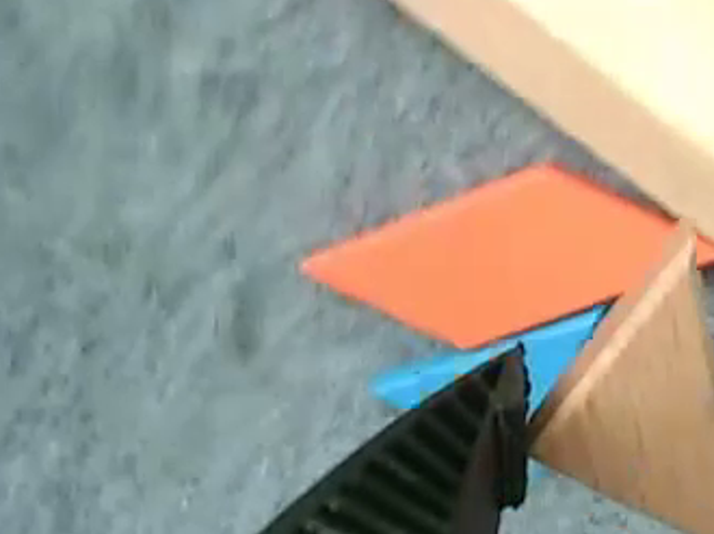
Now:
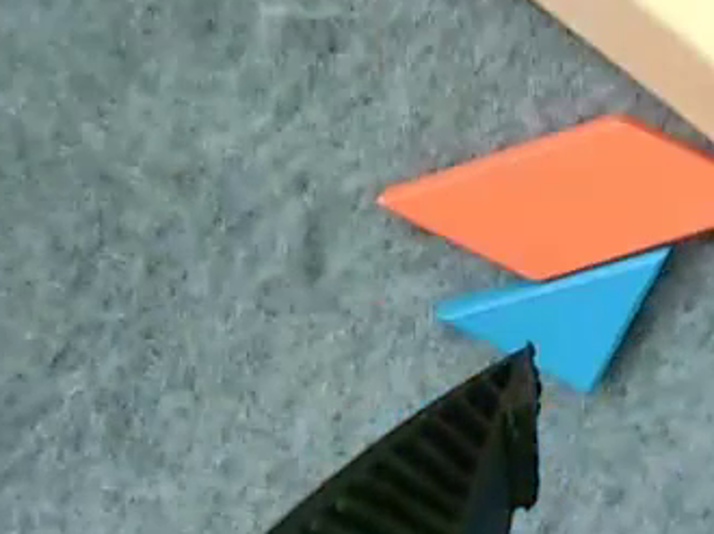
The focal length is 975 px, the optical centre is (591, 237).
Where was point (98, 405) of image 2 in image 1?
[42, 497]
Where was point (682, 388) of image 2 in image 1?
hidden
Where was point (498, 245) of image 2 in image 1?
[425, 309]
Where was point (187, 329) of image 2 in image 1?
[125, 413]
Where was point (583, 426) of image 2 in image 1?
[532, 500]
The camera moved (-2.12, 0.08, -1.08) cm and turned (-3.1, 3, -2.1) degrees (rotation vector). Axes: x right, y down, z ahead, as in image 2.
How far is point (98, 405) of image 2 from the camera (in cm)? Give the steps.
Same point in image 1: (42, 497)
Lens distortion: small
Without the rotation = (42, 497) rotated by (3.1, -3, 2.1) degrees = (-28, 427)
Shift in x = -28 - 98 = -126 px
Pixels from centre = -28 - 591 = -619 px
Depth = (focal length · move right - pixels from centre · move ahead) / shift = (975 · (-2.12) - (-619) · (-1.08)) / (-126) = (-2067 - 668.52) / (-126) = -2735.52 / (-126) = 21.7 cm
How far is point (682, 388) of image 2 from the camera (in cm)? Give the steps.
Same point in image 1: hidden, so can't triangulate
Depth by eye ≈ 19.6 cm
